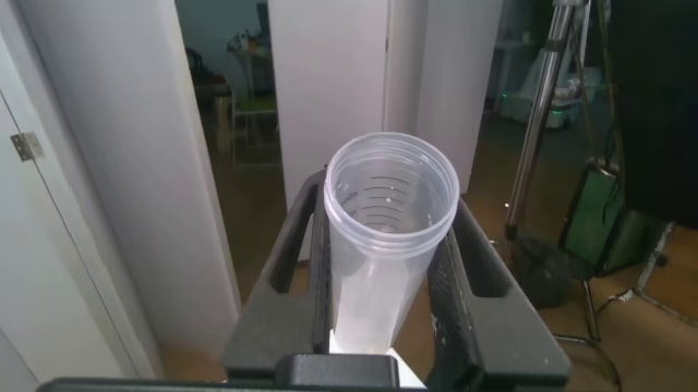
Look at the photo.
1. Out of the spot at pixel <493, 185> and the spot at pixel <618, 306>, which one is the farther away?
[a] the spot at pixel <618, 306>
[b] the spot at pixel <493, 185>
b
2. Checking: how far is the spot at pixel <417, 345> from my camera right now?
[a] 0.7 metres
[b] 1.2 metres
b
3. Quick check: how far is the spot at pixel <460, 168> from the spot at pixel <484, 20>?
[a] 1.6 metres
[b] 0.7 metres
b
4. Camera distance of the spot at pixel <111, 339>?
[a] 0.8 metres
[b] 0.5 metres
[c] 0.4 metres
a
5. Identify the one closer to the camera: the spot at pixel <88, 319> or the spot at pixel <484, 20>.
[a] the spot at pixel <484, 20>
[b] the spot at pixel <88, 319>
b
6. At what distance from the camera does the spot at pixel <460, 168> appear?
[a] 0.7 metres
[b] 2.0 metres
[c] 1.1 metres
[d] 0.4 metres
b
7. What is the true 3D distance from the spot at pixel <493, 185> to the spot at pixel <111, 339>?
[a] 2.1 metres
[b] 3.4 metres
a
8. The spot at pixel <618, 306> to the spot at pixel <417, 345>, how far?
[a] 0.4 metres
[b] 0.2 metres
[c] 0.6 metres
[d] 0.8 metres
d
